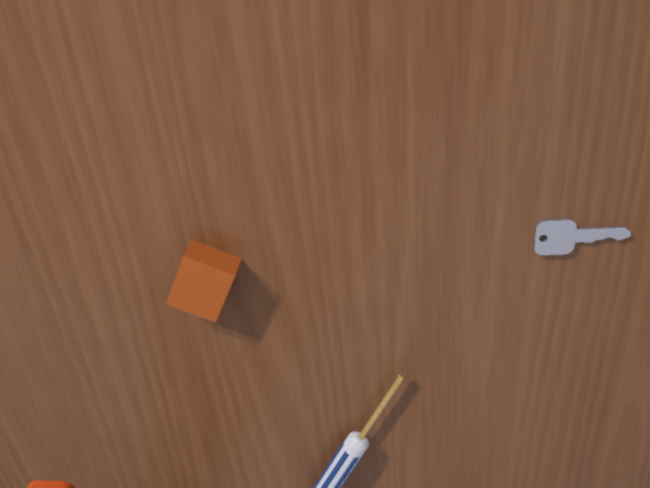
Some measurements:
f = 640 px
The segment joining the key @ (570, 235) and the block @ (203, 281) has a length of 0.175 m.
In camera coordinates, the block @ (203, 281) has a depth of 0.309 m.
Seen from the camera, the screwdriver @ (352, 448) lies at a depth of 0.364 m.
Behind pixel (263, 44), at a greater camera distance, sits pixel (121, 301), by 0.073 m.
